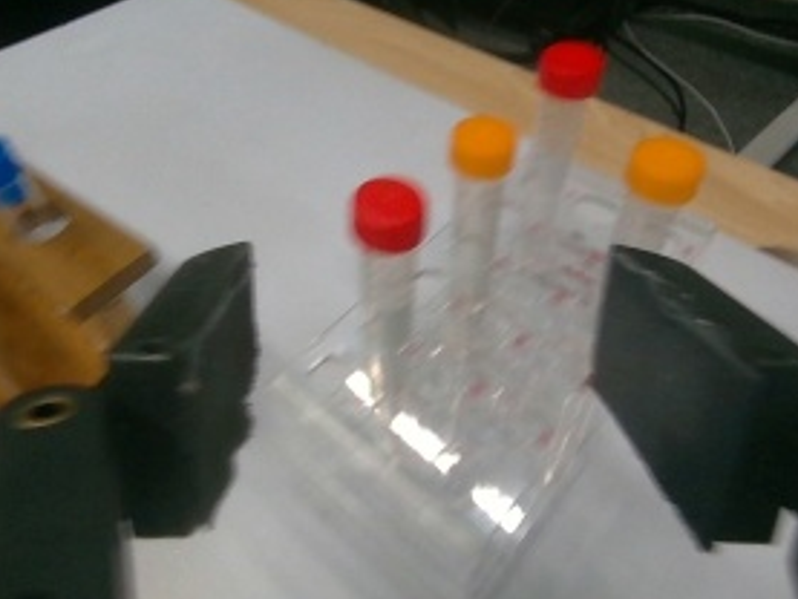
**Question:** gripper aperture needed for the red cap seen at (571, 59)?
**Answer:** 0.020 m wide.

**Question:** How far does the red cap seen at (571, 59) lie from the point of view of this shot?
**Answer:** Roughly 0.210 m from the viewpoint.

